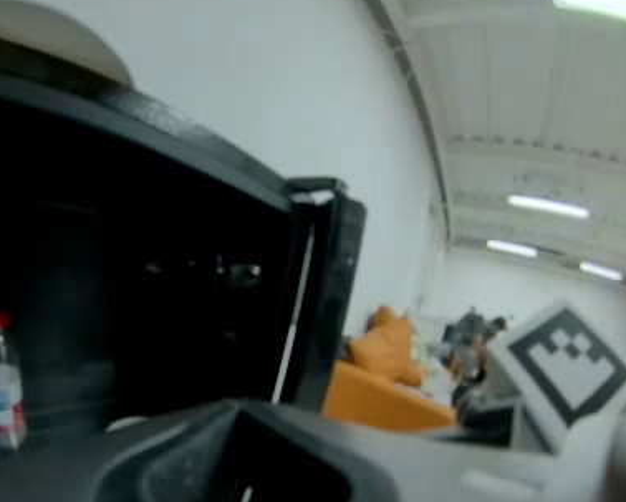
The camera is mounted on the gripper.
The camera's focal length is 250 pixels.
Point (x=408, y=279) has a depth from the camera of 2.590 m.
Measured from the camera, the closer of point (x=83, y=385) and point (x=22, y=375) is point (x=22, y=375).
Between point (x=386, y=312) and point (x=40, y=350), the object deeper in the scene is point (x=386, y=312).
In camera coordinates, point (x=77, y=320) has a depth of 0.283 m.
